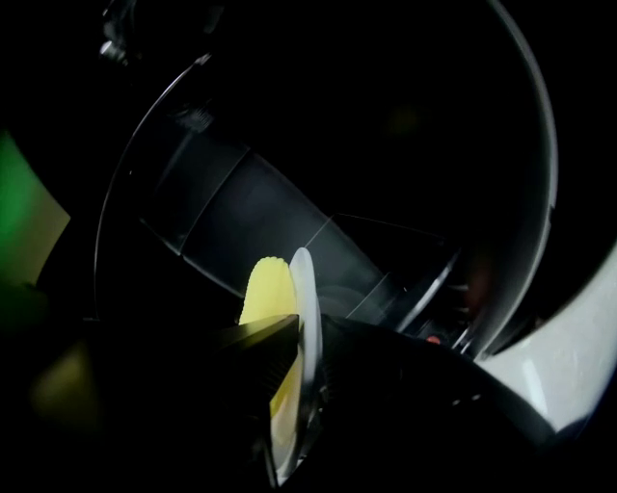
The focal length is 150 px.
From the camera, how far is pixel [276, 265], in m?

Pixel [276, 265] sits about 0.142 m away.

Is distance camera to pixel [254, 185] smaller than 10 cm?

No

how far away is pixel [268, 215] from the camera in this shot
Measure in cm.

Estimated at 28.1 cm.

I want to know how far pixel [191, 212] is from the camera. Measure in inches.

Somewhere near 9.9 in.

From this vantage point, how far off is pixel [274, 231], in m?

It's 0.292 m away.

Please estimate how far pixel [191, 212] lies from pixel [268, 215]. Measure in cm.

About 16.7 cm apart.

